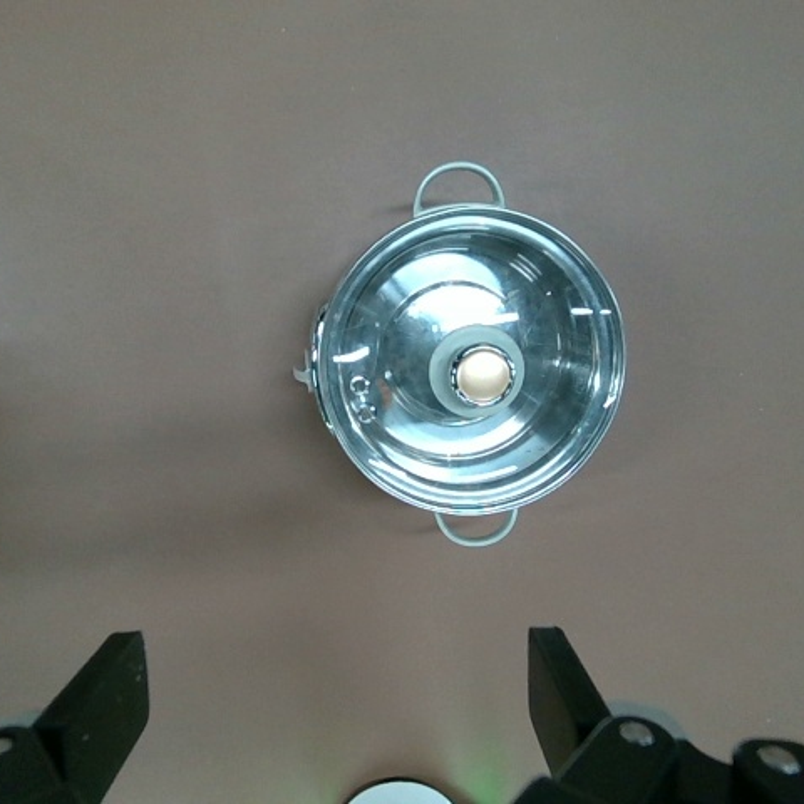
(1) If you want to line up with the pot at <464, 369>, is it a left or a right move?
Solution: right
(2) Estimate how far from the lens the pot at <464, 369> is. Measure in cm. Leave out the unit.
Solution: 45.3
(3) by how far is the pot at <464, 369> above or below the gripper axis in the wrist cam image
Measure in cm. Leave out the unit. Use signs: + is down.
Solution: -5.0
